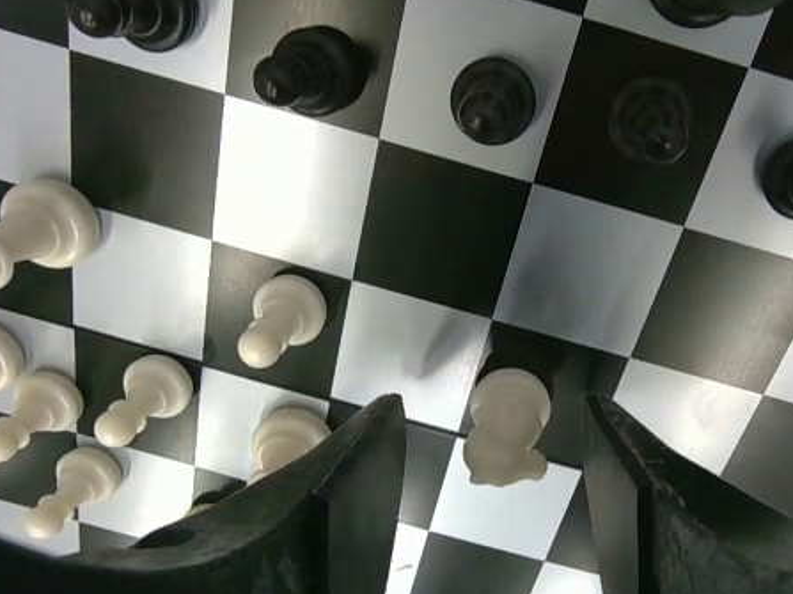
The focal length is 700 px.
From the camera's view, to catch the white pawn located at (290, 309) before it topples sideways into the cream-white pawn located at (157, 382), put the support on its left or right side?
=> left
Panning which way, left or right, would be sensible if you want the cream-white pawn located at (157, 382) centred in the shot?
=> left
